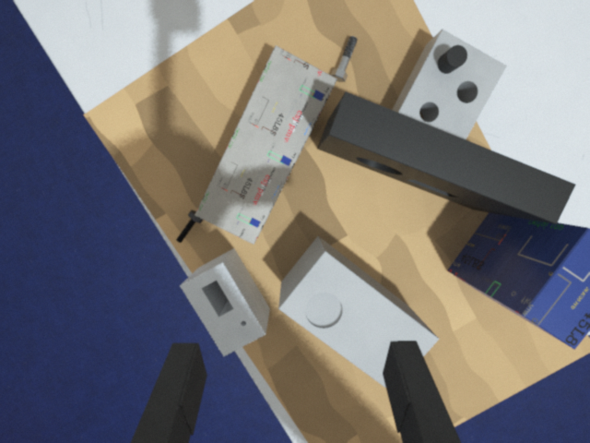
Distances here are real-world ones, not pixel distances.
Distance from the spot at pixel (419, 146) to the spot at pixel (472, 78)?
0.112 metres
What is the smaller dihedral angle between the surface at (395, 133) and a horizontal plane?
0°
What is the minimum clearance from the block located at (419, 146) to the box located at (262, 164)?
0.009 metres
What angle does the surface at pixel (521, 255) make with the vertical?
0°
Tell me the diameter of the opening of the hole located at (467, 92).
0.018 metres
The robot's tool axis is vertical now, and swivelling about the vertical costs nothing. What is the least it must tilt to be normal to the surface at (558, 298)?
0°
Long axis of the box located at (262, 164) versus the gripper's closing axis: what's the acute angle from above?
62°
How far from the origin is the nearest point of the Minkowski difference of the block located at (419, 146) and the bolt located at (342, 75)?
0.034 metres
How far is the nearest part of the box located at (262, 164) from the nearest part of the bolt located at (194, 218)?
0.007 metres
